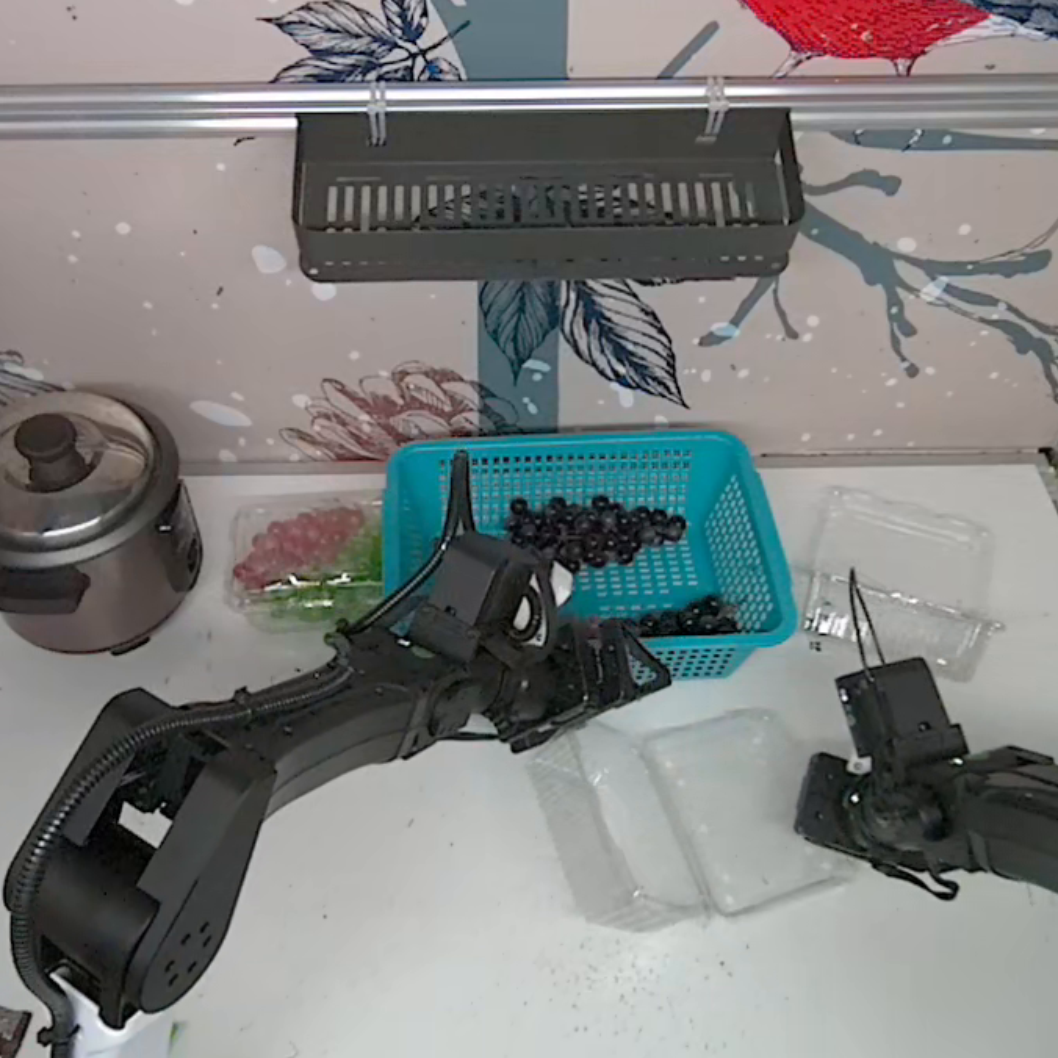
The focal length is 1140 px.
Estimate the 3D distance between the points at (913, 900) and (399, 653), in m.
0.388
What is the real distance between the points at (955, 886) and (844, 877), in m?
0.158
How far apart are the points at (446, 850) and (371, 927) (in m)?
0.093
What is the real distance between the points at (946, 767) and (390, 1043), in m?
0.450
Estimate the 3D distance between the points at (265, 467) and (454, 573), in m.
0.562
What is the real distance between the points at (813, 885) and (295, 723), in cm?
53.1
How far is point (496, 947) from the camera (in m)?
0.902
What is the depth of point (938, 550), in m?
1.168
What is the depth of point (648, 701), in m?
1.032
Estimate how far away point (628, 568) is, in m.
1.142
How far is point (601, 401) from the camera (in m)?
1.236
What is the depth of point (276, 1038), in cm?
85.8
